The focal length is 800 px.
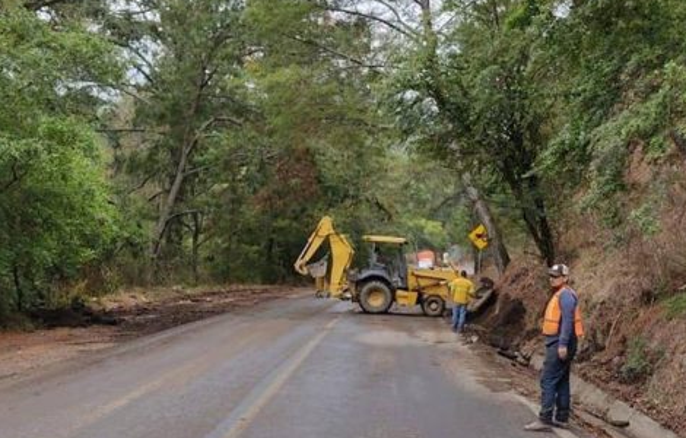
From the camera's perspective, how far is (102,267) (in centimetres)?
2952

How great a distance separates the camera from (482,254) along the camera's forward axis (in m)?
35.8

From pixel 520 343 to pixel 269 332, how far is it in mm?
5322

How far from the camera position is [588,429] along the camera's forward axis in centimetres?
829

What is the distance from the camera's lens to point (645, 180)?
1167 centimetres

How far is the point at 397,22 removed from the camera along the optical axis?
86.2ft

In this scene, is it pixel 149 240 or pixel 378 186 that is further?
pixel 378 186

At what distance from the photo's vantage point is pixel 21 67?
1575 cm

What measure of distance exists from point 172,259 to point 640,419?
34.2 metres

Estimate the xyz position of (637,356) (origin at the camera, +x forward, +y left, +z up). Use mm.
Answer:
(9851, -3543, -1665)

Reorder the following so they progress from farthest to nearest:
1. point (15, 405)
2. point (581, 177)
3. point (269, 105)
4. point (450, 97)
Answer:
point (269, 105), point (450, 97), point (581, 177), point (15, 405)

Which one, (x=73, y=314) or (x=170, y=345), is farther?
(x=73, y=314)

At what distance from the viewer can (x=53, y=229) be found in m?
17.2

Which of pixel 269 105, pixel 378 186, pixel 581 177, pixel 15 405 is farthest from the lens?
pixel 378 186

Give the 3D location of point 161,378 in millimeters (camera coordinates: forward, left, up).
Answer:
(10606, 2433, -2141)

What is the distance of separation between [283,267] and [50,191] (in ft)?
115

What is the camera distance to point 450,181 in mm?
37184

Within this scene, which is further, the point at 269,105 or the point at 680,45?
the point at 269,105

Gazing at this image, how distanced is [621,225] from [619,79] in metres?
1.93

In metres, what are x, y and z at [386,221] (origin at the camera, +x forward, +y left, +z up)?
(50.30, -2.68, -0.14)

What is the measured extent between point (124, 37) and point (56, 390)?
86.4ft

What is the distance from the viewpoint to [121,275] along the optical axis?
31672mm

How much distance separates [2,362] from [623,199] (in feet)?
32.4
